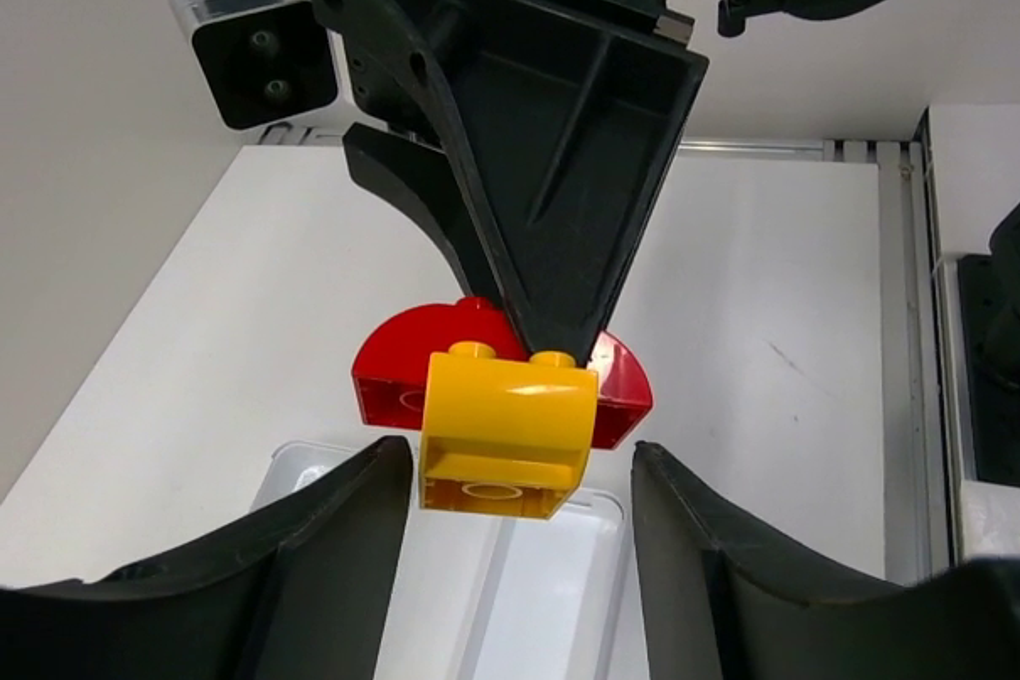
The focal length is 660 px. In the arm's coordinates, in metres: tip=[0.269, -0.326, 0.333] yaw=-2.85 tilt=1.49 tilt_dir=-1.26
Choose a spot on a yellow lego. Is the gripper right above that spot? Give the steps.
Yellow lego: at (508, 424)
Where the gripper would land: (512, 458)
Error right in the picture ≈ 0.004 m
Error up in the picture ≈ -0.007 m (measured parallel to the ground, though from here the point appears above the landing spot)
Picture right, in the arm's axes = (cos(yaw), sin(yaw)) = (cos(-2.85), sin(-2.85)) = (-0.958, -0.287)
Picture up, in the arm's axes = (-sin(yaw), cos(yaw)) = (0.287, -0.958)
Move = error right × picture right + error up × picture up = 0.004 × (-0.958, -0.287) + (-0.007) × (0.287, -0.958) = (-0.006, 0.006) m
Target = tip + move = (0.269, -0.326) + (-0.006, 0.006) = (0.263, -0.320) m
Distance to move = √((-0.006)² + 0.006²) = 0.008 m
Lined up (within 0.02 m)? 0.008 < 0.02, so yes
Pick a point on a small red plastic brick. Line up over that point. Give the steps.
Small red plastic brick: at (391, 361)
Where the gripper would land: (512, 458)
Error right in the picture ≈ -0.021 m
Error up in the picture ≈ 0.010 m
Picture right, in the arm's axes = (cos(yaw), sin(yaw)) = (cos(-2.85), sin(-2.85)) = (-0.958, -0.287)
Picture up, in the arm's axes = (-sin(yaw), cos(yaw)) = (0.287, -0.958)
Move = error right × picture right + error up × picture up = -0.021 × (-0.958, -0.287) + 0.010 × (0.287, -0.958) = (0.023, -0.004) m
Target = tip + move = (0.269, -0.326) + (0.023, -0.004) = (0.292, -0.330) m
Distance to move = √(0.023² + (-0.004)²) = 0.023 m
Lined up already (within 0.02 m)? 0.023 ≥ 0.02, so no
